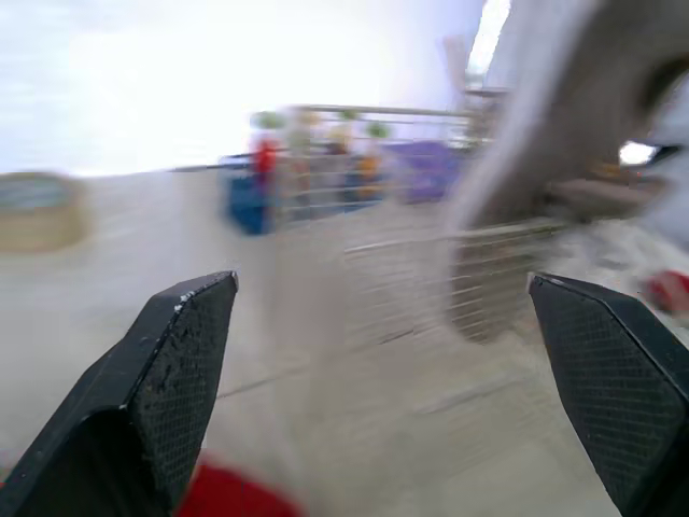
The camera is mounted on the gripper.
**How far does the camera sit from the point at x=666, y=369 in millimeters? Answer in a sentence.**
That's 60 mm.

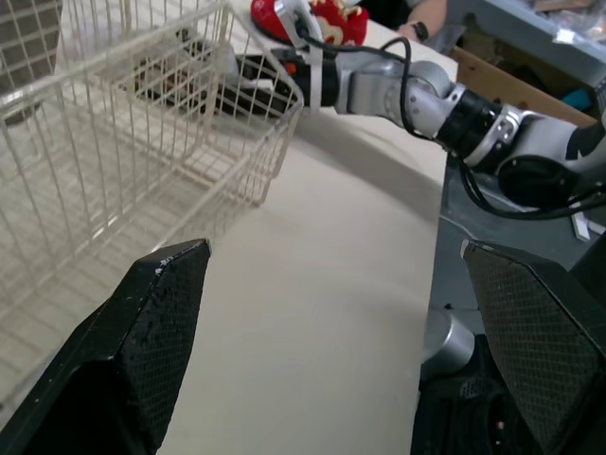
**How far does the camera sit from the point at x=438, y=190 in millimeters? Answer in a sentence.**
That's 421 mm.

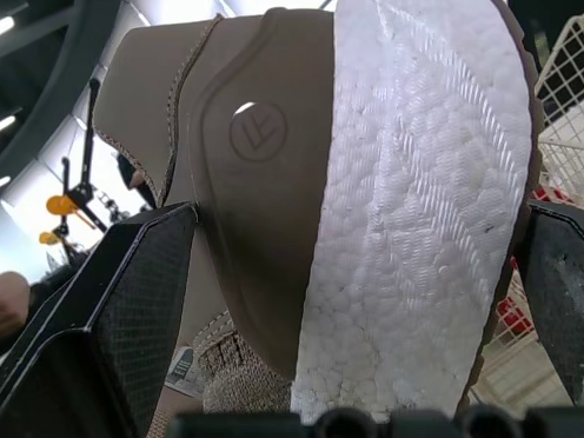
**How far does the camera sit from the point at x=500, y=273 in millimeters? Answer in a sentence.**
That's 83 mm.

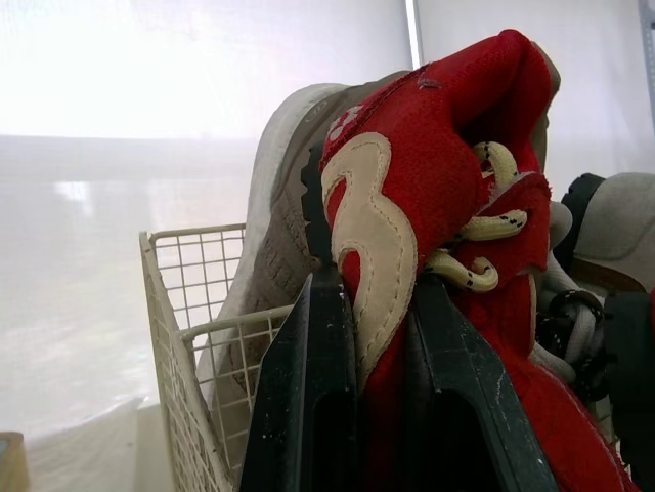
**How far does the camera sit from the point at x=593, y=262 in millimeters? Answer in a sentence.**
That's 182 mm.

